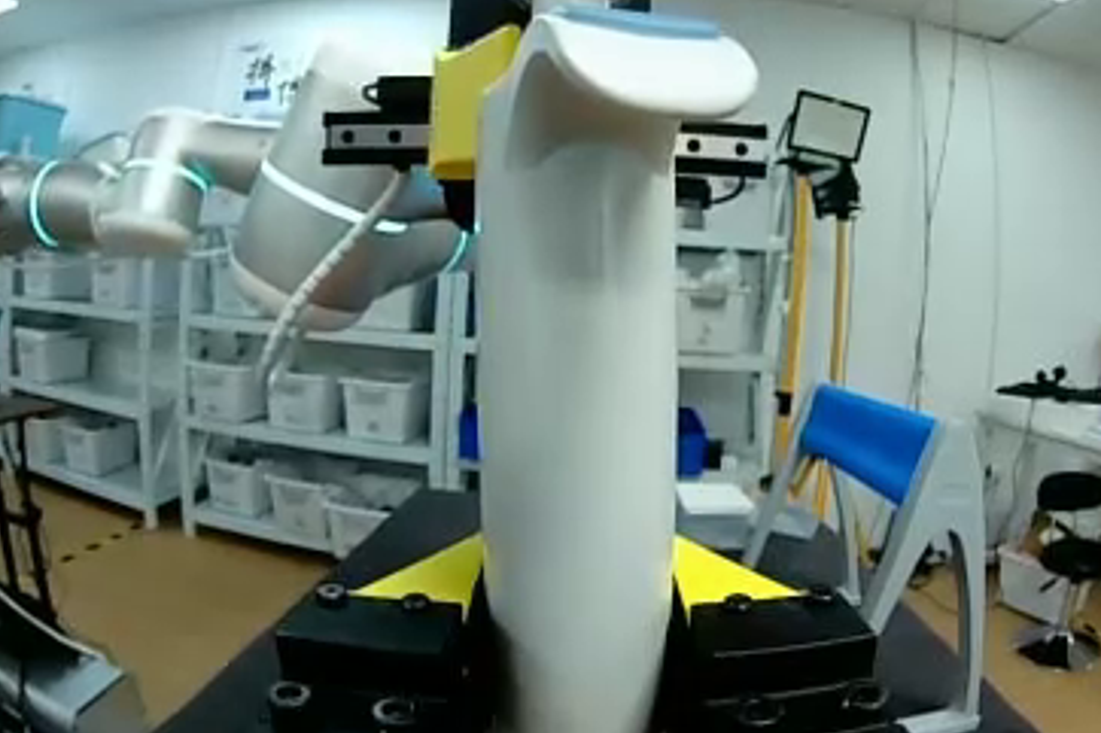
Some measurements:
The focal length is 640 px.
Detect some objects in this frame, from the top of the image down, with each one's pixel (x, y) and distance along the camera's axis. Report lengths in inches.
- white storage bin: [53, 278], 94.4 in
- white storage bin: [120, 284], 88.9 in
- white storage bin: [409, 308], 90.4 in
- white storage bin: [41, 357], 90.9 in
- white storage bin: [220, 393], 88.5 in
- white storage bin: [299, 399], 89.3 in
- white storage bin: [393, 409], 88.9 in
- white metal shelf: [266, 433], 87.9 in
- white storage bin: [101, 448], 94.9 in
- white storage bin: [241, 488], 90.7 in
- white storage bin: [296, 503], 88.1 in
- white storage bin: [348, 524], 82.9 in
- white storage bin: [1026, 585], 72.3 in

